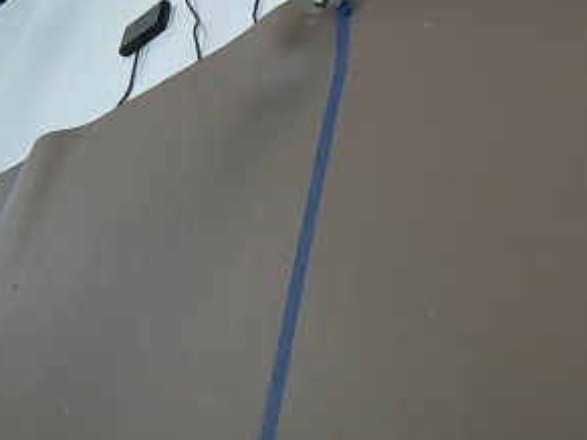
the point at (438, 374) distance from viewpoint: 14.8 inches
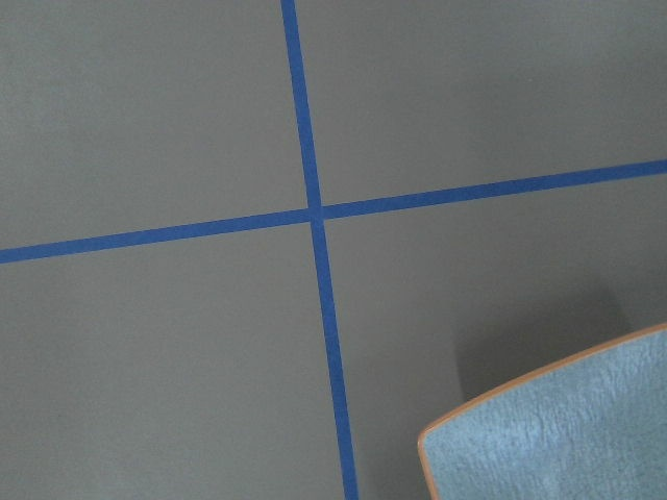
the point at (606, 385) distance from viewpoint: 12.0 inches
